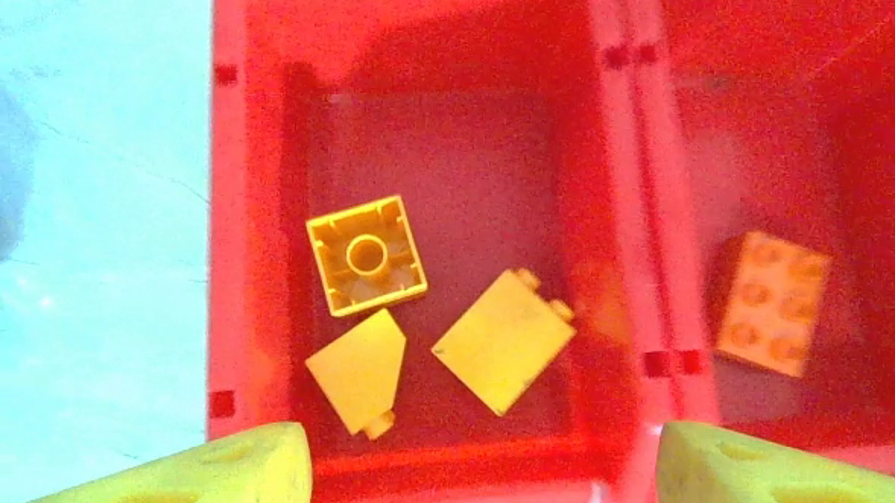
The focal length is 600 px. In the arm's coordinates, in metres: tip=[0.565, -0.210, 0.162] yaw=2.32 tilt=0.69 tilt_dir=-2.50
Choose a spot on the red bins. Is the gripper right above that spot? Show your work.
Red bins: at (456, 502)
Spot straight below the gripper: (448, 407)
Offset right in the image ≈ 0.001 m
Offset up in the image ≈ -0.027 m
Image right, in the arm's axes = (cos(yaw), sin(yaw)) = (cos(2.32), sin(2.32)) = (-0.681, 0.732)
Image up, in the arm's axes = (-sin(yaw), cos(yaw)) = (-0.732, -0.681)
Move = offset right · image right + offset up · image up = 0.001 · (-0.681, 0.732) + (-0.027) · (-0.732, -0.681) = (0.019, 0.019) m
Target = tip + move = (0.565, -0.210) + (0.019, 0.019) = (0.584, -0.191) m
Length of the move = √(0.019² + 0.019²) = 0.027 m
Lined up (within 0.02 m)? 0.027 ≥ 0.02, so no
